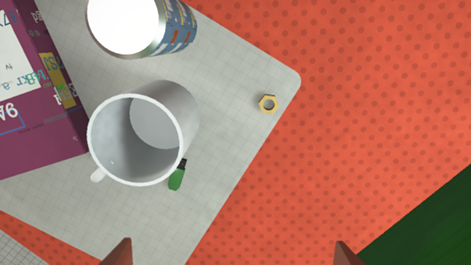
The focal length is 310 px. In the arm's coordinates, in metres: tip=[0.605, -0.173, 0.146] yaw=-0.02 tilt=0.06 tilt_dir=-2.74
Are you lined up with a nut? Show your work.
Nut: at (269, 110)
Spot straight below the gripper: (243, 126)
Gap right in the image ≈ 0.029 m
Gap up in the image ≈ 0.022 m
Image right, in the arm's axes = (cos(yaw), sin(yaw)) = (cos(-0.02), sin(-0.02)) = (1.000, -0.020)
Image up, in the arm's axes = (-sin(yaw), cos(yaw)) = (0.020, 1.000)
Move = gap right × image right + gap up × image up = 0.029 × (1.000, -0.020) + 0.022 × (0.020, 1.000) = (0.029, 0.021) m
Goal = tip + move = (0.605, -0.173) + (0.029, 0.021) = (0.634, -0.152) m
Length of the move = √(0.029² + 0.021²) = 0.036 m
Lined up (within 0.02 m)? 0.036 ≥ 0.02, so no
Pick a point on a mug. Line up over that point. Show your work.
Mug: at (143, 132)
Spot straight below the gripper: (243, 126)
Gap right in the image ≈ -0.113 m
Gap up in the image ≈ -0.011 m
Image right, in the arm's axes = (cos(yaw), sin(yaw)) = (cos(-0.02), sin(-0.02)) = (1.000, -0.020)
Image up, in the arm's axes = (-sin(yaw), cos(yaw)) = (0.020, 1.000)
Move = gap right × image right + gap up × image up = -0.113 × (1.000, -0.020) + (-0.011) × (0.020, 1.000) = (-0.113, -0.009) m
Goal = tip + move = (0.605, -0.173) + (-0.113, -0.009) = (0.492, -0.182) m
Length of the move = √((-0.113)² + (-0.009)²) = 0.113 m
Lined up before the move (within 0.02 m)? 0.113 ≥ 0.02, so no
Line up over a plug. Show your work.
Plug: at (177, 176)
Spot straight below the gripper: (243, 126)
Gap right in the image ≈ -0.073 m
Gap up in the image ≈ -0.060 m
Image right, in the arm's axes = (cos(yaw), sin(yaw)) = (cos(-0.02), sin(-0.02)) = (1.000, -0.020)
Image up, in the arm's axes = (-sin(yaw), cos(yaw)) = (0.020, 1.000)
Move = gap right × image right + gap up × image up = -0.073 × (1.000, -0.020) + (-0.060) × (0.020, 1.000) = (-0.074, -0.059) m
Goal = tip + move = (0.605, -0.173) + (-0.074, -0.059) = (0.531, -0.232) m
Length of the move = √((-0.074)² + (-0.059)²) = 0.095 m
Lined up before the move (within 0.02 m)? 0.095 ≥ 0.02, so no
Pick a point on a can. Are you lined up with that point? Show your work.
Can: at (140, 26)
Spot straight below the gripper: (243, 126)
Gap right in the image ≈ -0.066 m
Gap up in the image ≈ 0.100 m
Image right, in the arm's axes = (cos(yaw), sin(yaw)) = (cos(-0.02), sin(-0.02)) = (1.000, -0.020)
Image up, in the arm's axes = (-sin(yaw), cos(yaw)) = (0.020, 1.000)
Move = gap right × image right + gap up × image up = -0.066 × (1.000, -0.020) + 0.100 × (0.020, 1.000) = (-0.064, 0.101) m
Goal = tip + move = (0.605, -0.173) + (-0.064, 0.101) = (0.541, -0.072) m
Length of the move = √((-0.064)² + 0.101²) = 0.120 m
Lined up (within 0.02 m)? 0.120 ≥ 0.02, so no
